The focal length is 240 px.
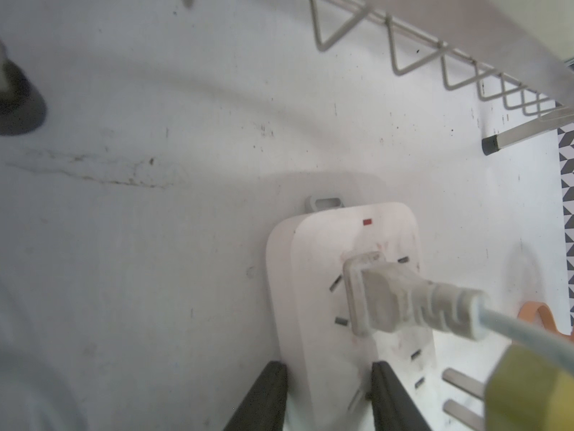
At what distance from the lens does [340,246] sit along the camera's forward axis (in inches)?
4.09

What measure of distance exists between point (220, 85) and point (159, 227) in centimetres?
6.0

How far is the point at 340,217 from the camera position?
10.4 cm

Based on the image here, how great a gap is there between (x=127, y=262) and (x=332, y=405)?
9.0cm

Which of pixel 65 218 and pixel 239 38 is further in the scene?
pixel 239 38

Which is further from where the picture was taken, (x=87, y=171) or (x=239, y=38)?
(x=239, y=38)

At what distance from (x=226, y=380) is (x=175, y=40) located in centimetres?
12.7

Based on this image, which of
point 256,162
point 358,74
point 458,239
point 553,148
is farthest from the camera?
point 553,148

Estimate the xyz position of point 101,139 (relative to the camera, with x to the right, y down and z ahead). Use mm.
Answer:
(-61, -23, 85)

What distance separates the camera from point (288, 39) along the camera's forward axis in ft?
0.40

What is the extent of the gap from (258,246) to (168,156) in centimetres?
4.8

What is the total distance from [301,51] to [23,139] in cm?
11.4

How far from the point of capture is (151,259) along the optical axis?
9.0cm

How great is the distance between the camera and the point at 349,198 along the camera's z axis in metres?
0.14

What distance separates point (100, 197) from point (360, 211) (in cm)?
9.7

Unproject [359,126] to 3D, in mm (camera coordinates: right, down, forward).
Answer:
(45, -50, 145)

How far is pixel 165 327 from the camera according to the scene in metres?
0.09

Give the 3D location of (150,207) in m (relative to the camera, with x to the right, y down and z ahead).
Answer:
(-0.048, -0.003, 0.091)

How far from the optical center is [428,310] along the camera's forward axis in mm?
74

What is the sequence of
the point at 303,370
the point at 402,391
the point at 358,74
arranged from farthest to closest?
the point at 358,74 > the point at 303,370 > the point at 402,391

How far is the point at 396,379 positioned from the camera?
0.07m

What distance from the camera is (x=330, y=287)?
102mm

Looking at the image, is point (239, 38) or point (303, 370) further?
point (239, 38)
